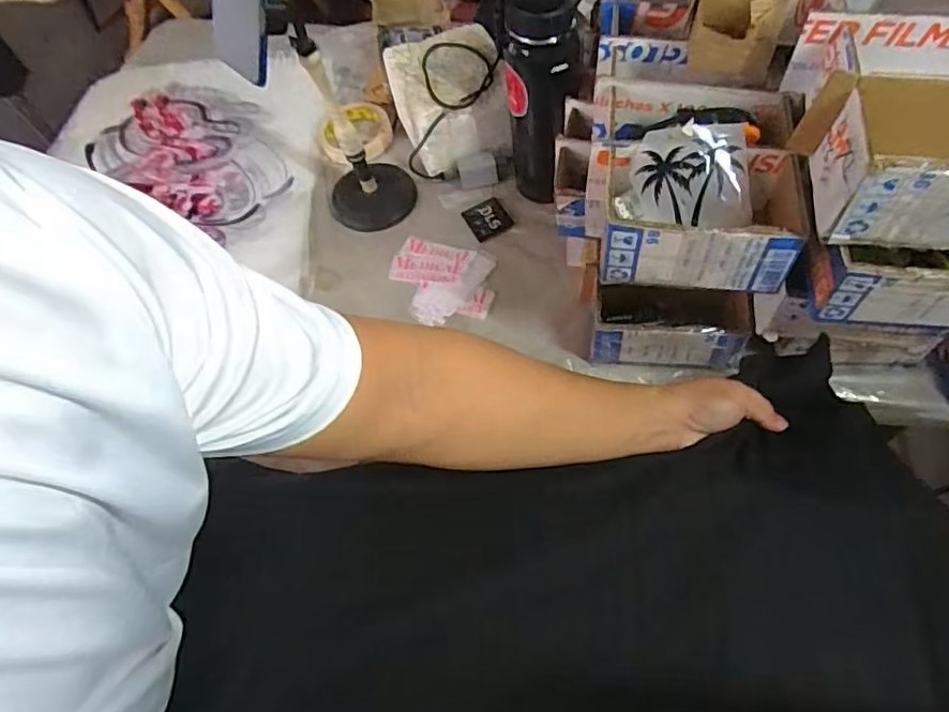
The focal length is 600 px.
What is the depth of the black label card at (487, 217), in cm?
75.8
